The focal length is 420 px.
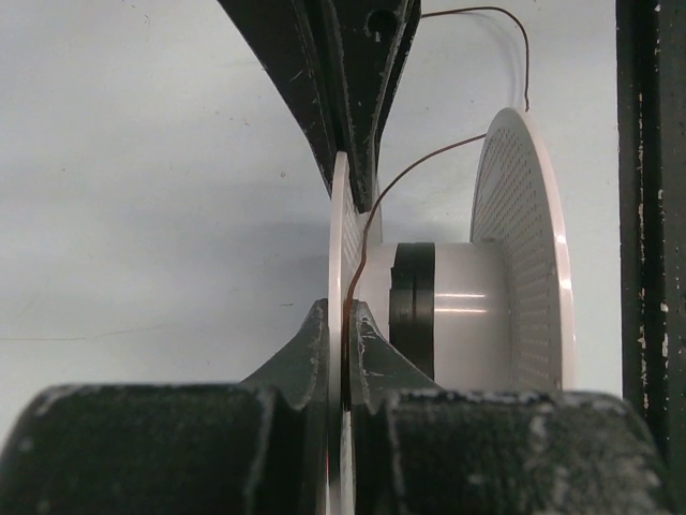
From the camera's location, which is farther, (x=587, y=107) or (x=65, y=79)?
(x=65, y=79)

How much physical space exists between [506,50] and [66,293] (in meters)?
0.422

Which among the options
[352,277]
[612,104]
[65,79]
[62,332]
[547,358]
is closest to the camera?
[547,358]

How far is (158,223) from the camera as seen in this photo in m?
0.360

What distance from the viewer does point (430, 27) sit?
0.333 metres

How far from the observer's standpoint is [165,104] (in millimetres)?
375

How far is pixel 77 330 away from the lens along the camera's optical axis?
36.4 cm

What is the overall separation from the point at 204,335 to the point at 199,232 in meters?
0.085

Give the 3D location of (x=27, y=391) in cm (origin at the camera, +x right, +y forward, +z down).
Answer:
(-28.2, 36.7, 12.1)

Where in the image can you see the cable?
[417,162]

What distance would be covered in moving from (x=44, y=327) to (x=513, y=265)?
0.402 meters

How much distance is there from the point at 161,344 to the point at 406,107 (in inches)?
10.89

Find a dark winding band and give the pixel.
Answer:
[414,311]

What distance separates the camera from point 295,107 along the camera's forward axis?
12.6cm

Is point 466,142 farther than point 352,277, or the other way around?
point 466,142

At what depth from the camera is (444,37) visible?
329 mm

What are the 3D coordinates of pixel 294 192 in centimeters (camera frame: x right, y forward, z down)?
(-4.0, 33.8, -5.1)

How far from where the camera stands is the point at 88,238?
0.374 m

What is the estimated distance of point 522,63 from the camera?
1.031 ft
